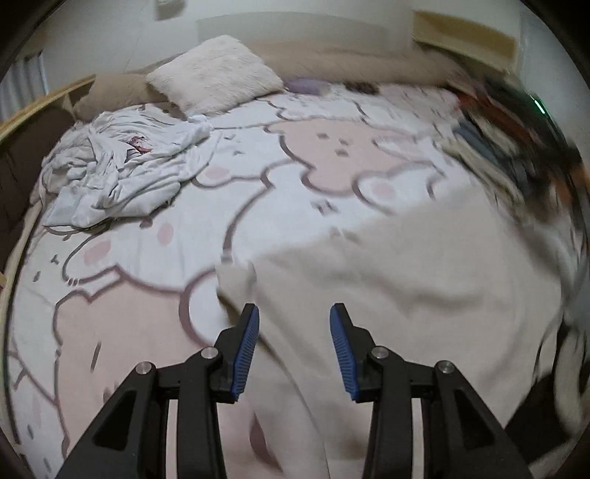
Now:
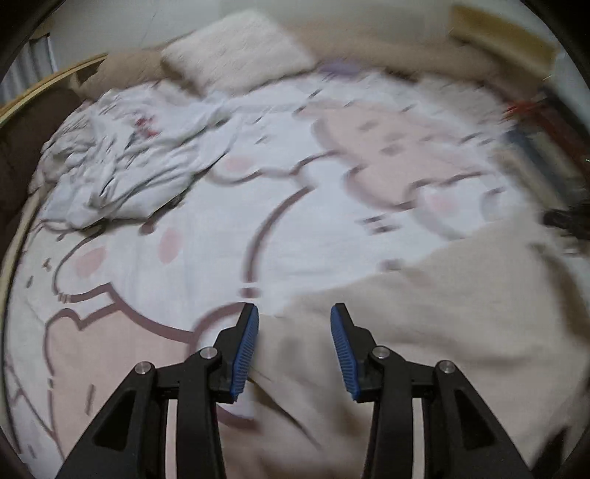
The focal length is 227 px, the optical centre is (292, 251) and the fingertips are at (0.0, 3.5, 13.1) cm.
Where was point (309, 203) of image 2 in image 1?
[271, 197]
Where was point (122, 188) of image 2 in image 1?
[126, 192]
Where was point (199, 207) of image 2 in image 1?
[187, 206]
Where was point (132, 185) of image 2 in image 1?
[134, 190]
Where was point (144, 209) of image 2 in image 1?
[144, 208]
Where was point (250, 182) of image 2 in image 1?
[226, 185]
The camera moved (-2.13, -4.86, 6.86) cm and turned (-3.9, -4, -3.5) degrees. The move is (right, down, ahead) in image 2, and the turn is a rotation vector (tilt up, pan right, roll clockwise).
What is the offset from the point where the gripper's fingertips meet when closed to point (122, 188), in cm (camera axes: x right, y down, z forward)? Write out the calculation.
Match in image 1: (126, 192)
Lens distortion: too large to triangulate
Estimated depth ~ 21.7 cm
Right of the camera ~ -21.3 cm
Down from the camera ~ -8.0 cm
From the fingertips = (right, down, depth) - fingertips = (-21.3, -8.0, 21.7) - (0.0, 3.5, 13.1) = (-21.3, -11.5, 8.6) cm
Between the fingers? no
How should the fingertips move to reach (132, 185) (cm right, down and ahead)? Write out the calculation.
Match in image 1: (134, 190)
Lens distortion: too large to triangulate
Estimated depth ~ 22.2 cm
Right of the camera ~ -20.0 cm
Down from the camera ~ -8.3 cm
From the fingertips = (right, down, depth) - fingertips = (-20.0, -8.3, 22.2) - (0.0, 3.5, 13.1) = (-20.0, -11.8, 9.1) cm
Between the fingers? no
